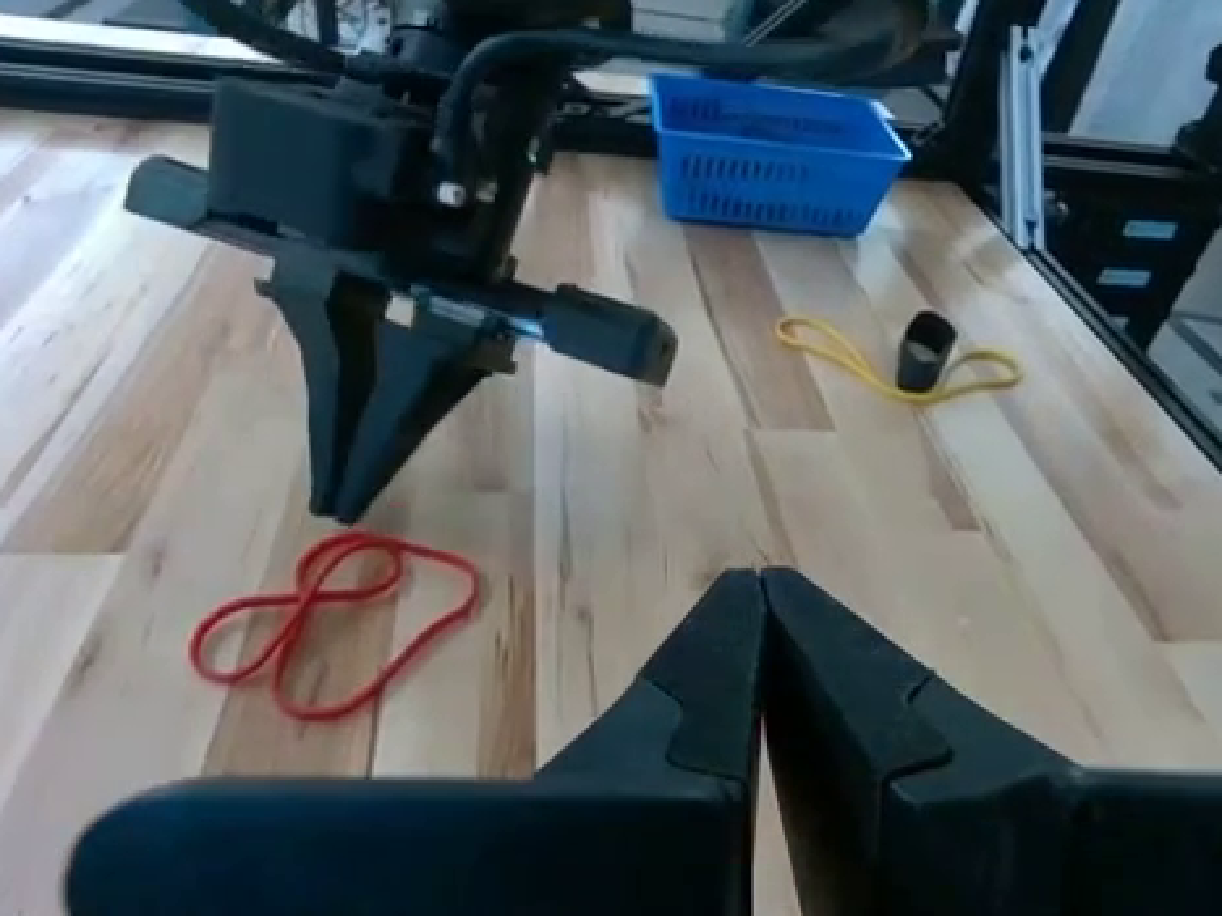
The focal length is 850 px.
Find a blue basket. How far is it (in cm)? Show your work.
Position in the image: (783, 158)
Opposite edges: (661, 145), (897, 171)
Span in the image = √((897 − 661)² + (171 − 145)²) = 237 px
True span ≈ 13.9 cm
Depth = focal length × true span / span in the image = 850 × 13.9 / 237 = 49.9 cm
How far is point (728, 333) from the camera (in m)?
0.427
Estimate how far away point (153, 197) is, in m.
0.266
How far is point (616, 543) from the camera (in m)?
0.306
